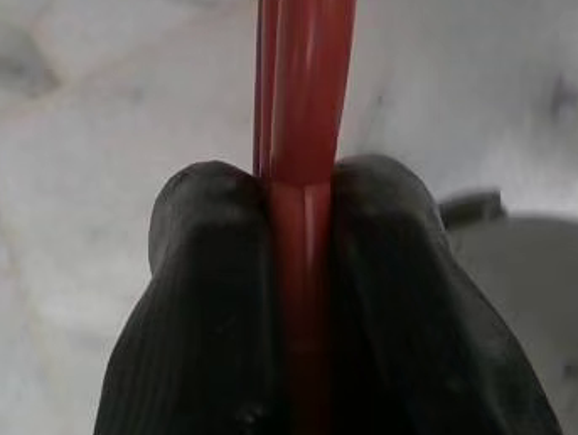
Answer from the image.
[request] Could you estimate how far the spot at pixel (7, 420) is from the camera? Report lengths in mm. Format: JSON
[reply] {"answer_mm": 680}
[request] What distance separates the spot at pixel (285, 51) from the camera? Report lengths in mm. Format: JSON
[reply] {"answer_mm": 73}
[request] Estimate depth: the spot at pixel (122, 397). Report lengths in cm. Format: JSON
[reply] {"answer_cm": 6.1}
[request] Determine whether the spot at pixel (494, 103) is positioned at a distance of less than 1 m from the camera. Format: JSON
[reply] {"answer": true}
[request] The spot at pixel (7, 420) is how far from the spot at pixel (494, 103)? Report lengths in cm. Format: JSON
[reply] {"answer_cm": 55.6}
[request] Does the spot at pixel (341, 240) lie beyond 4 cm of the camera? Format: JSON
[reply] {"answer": true}
